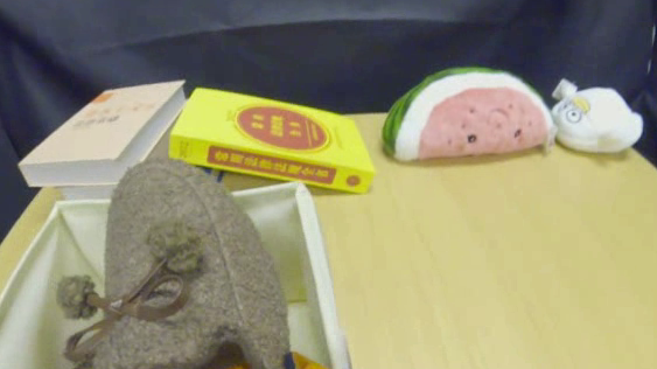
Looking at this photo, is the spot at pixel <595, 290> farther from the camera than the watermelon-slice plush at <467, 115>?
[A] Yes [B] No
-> B
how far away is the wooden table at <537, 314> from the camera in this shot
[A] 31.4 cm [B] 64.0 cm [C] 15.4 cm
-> A
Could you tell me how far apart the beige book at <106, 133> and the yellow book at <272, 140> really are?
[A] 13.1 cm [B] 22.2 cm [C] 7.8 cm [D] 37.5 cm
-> B
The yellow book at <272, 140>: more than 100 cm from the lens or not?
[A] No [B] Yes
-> A
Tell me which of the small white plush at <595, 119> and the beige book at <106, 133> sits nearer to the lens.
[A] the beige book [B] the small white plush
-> A
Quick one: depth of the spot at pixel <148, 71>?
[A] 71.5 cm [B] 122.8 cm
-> A
